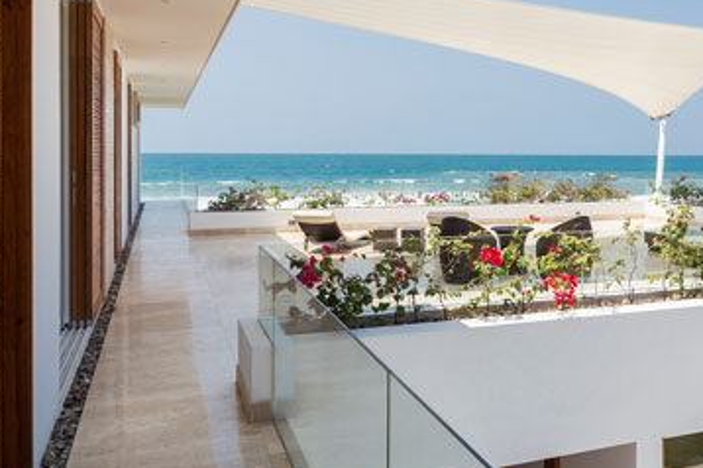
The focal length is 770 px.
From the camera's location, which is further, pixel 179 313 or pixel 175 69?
pixel 175 69

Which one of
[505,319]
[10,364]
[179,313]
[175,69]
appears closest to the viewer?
[10,364]

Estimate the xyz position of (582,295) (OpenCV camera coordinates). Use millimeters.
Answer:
(1623, 441, 5255)

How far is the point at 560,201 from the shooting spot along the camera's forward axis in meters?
15.8

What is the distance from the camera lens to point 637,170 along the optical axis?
51332mm

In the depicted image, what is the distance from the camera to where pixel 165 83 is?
17.0 metres

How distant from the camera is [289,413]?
14.6 ft

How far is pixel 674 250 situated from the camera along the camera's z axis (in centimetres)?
532

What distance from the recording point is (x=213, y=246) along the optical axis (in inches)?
551

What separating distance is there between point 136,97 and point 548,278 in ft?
53.1

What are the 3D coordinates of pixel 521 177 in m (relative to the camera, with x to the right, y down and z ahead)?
(3.64, -1.19, 16.07)

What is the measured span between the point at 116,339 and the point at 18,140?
3516mm

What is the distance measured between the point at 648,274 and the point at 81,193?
4860 millimetres

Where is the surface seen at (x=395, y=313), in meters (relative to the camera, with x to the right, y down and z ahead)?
(0.30, 0.48, 4.85)

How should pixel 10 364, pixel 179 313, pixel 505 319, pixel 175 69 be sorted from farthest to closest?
pixel 175 69, pixel 179 313, pixel 505 319, pixel 10 364

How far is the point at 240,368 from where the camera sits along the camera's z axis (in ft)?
18.2

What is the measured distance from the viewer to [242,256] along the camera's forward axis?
495 inches

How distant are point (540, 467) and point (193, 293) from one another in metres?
4.91

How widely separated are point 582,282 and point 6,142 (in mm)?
3517

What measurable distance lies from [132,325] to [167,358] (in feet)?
4.32

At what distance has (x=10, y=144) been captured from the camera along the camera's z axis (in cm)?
400

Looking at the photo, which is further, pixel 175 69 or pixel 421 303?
pixel 175 69
